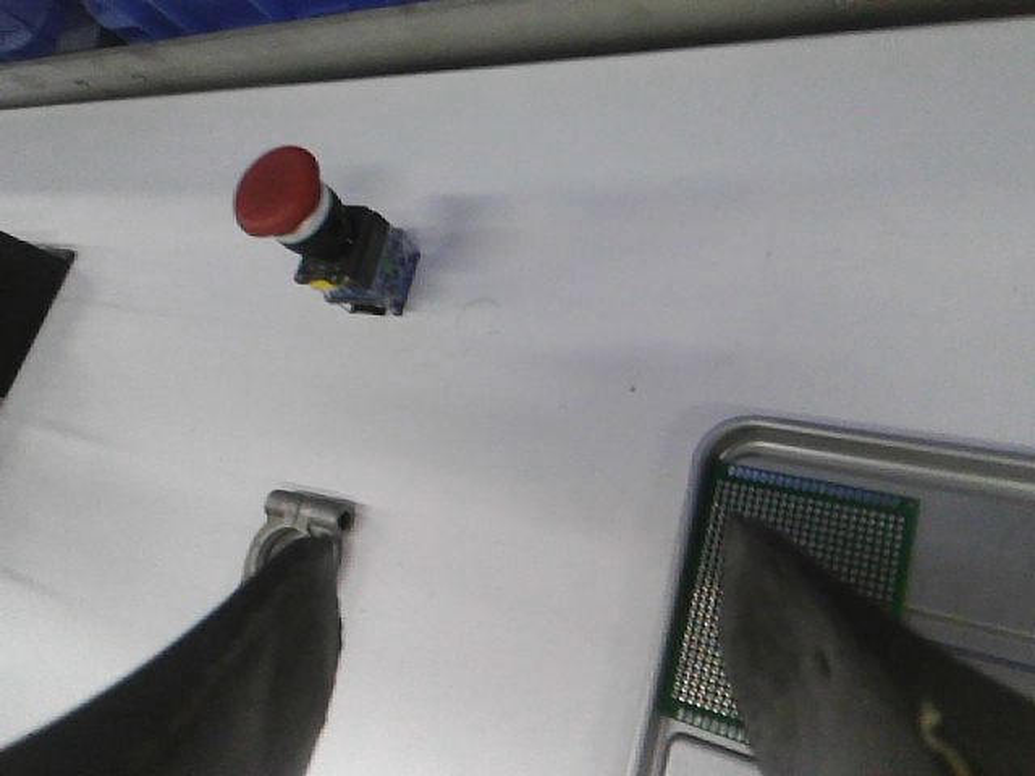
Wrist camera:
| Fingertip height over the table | 15.1 cm |
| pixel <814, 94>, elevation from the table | 0.0 cm |
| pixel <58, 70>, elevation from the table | 2.7 cm |
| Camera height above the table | 26.1 cm |
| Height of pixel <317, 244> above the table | 5.3 cm |
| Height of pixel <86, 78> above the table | 1.7 cm |
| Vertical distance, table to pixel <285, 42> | 2.6 cm |
